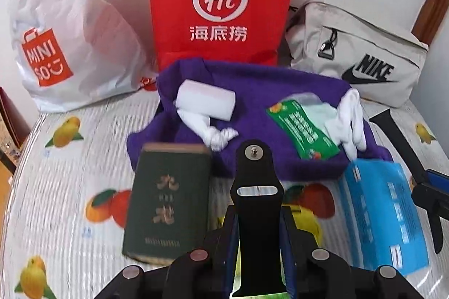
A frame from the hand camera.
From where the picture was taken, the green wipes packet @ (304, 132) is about 33.2 centimetres away.
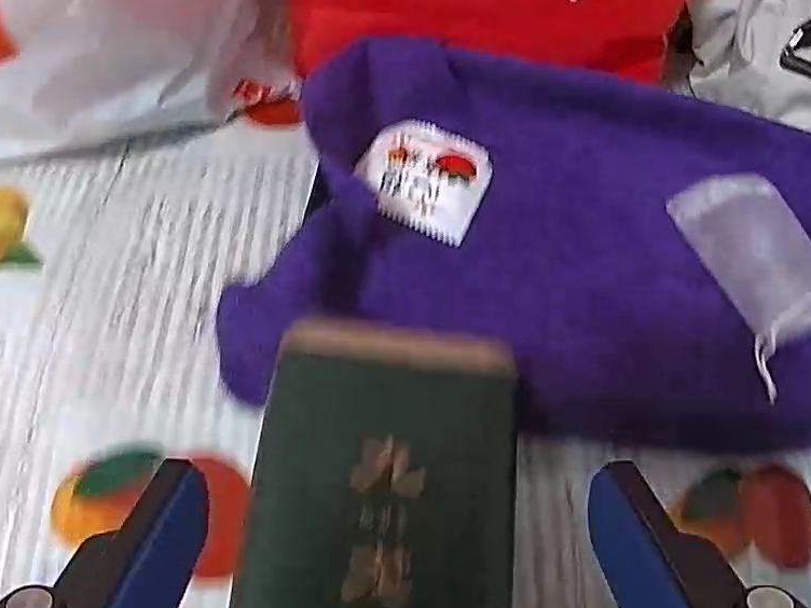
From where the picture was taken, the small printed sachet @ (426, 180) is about 33.3 centimetres away.
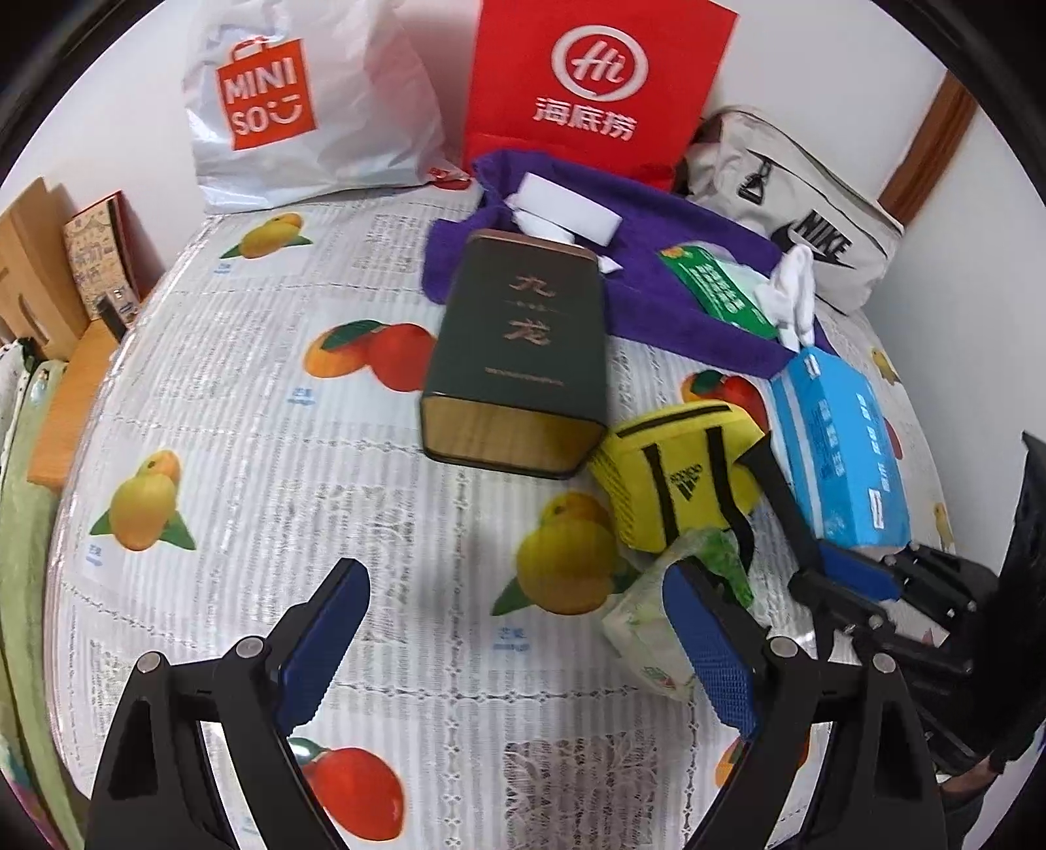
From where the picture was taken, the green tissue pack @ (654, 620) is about 15.4 centimetres away.
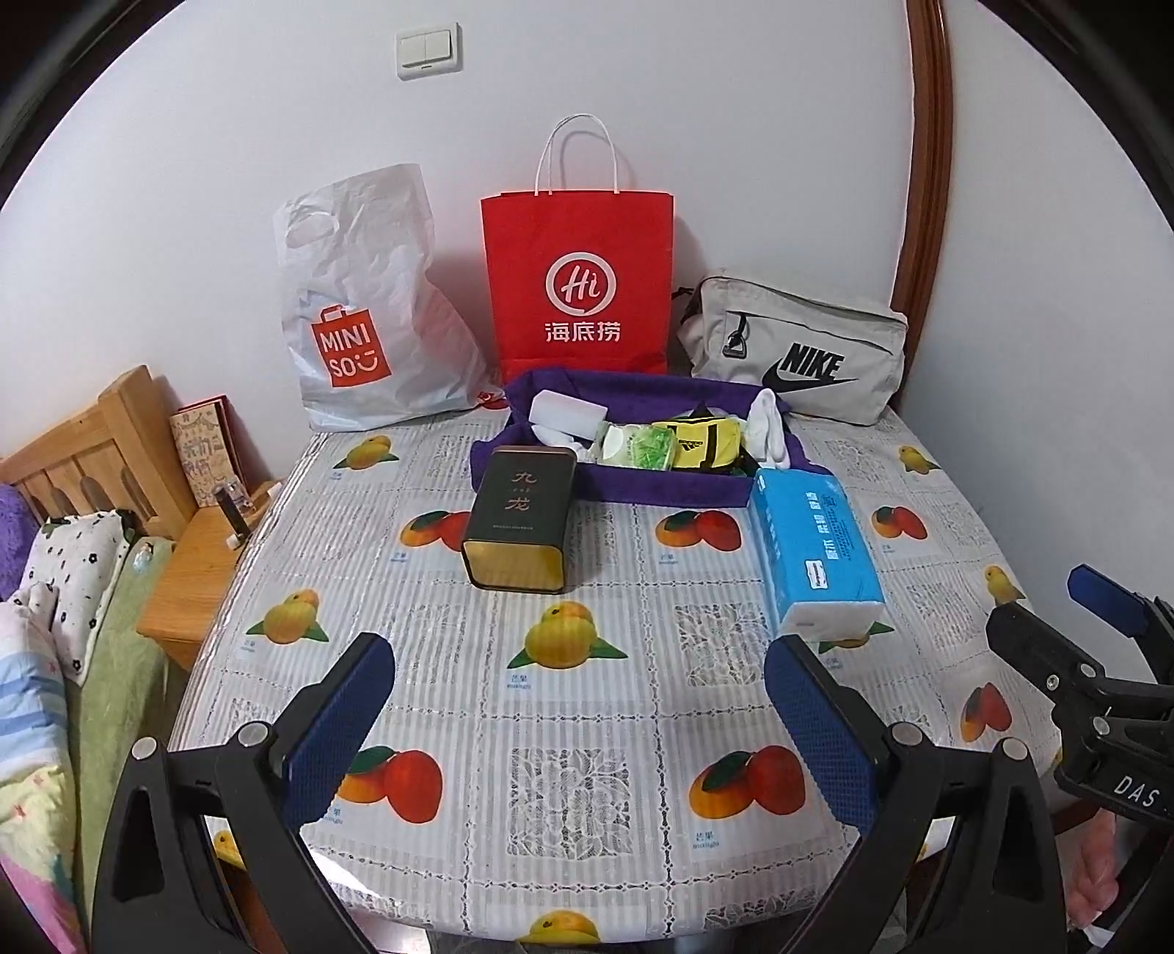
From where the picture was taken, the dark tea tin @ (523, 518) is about 34.7 centimetres away.
